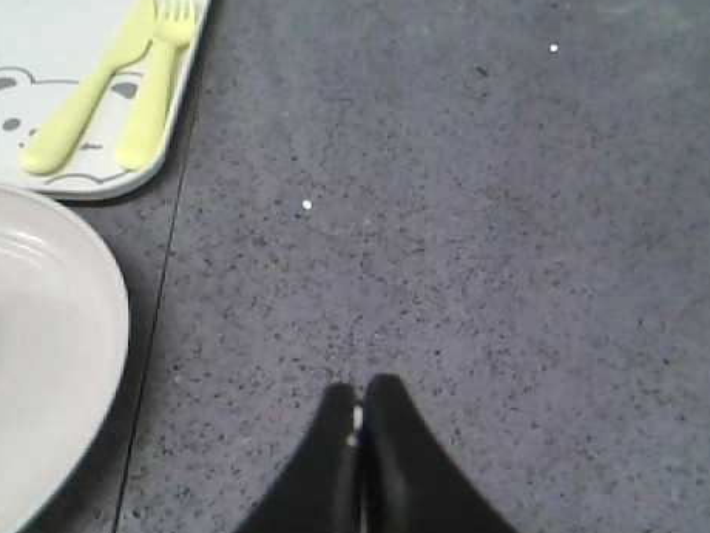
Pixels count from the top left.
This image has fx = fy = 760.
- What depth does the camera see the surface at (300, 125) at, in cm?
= 41.5
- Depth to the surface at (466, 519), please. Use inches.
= 3.0
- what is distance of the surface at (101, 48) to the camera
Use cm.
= 44.9
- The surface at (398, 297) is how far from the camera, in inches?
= 13.4
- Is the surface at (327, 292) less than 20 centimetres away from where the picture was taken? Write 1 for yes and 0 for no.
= 0
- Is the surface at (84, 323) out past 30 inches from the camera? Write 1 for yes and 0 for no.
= 0
